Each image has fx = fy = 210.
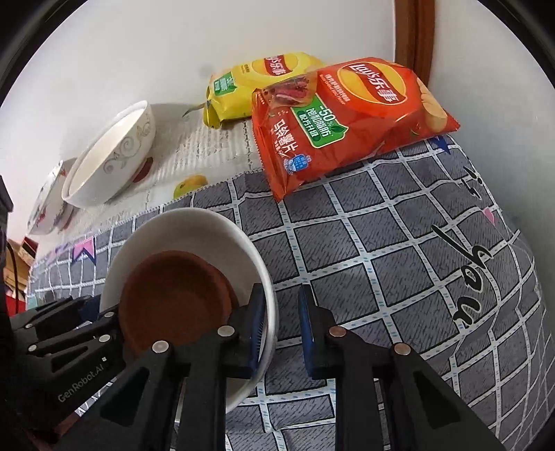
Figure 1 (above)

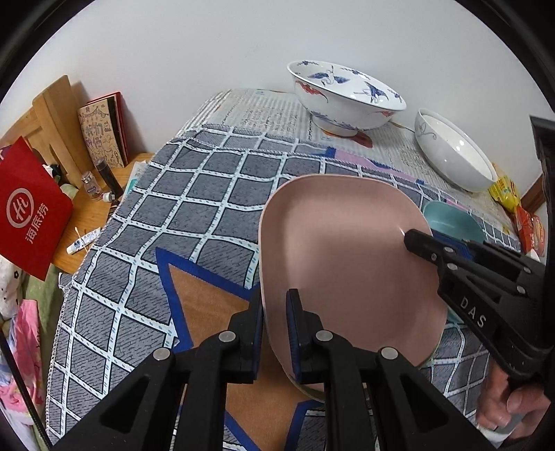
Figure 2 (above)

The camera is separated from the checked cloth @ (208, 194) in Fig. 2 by 7 inches.
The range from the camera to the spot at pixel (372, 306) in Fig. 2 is 6 inches.
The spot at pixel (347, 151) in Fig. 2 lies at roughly 10 inches from the camera.
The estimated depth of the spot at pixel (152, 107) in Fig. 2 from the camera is 15 inches.
